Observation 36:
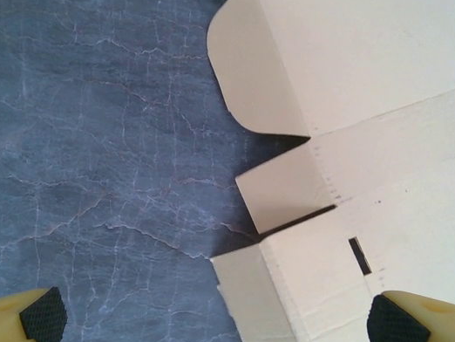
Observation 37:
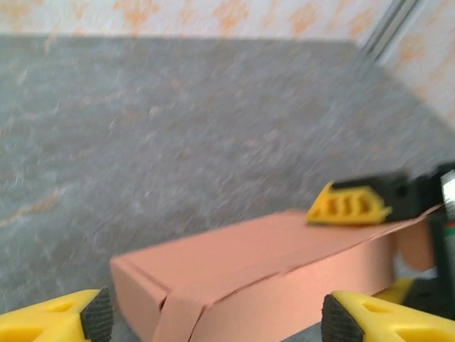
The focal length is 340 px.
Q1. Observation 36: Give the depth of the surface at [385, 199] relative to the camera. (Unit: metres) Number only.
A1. 0.192

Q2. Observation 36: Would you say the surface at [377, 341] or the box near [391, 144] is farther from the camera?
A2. box near [391, 144]

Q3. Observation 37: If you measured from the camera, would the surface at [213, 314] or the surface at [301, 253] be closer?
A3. surface at [213, 314]

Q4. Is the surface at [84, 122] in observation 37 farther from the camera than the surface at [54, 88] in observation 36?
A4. Yep

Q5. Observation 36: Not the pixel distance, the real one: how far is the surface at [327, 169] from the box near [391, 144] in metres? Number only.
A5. 0.045

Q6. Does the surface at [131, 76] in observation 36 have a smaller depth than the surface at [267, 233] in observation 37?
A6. Yep

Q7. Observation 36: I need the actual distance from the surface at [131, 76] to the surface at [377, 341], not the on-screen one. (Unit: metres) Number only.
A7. 0.165

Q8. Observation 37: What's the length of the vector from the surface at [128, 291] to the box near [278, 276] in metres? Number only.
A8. 0.092

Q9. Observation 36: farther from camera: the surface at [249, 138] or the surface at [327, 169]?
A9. surface at [249, 138]

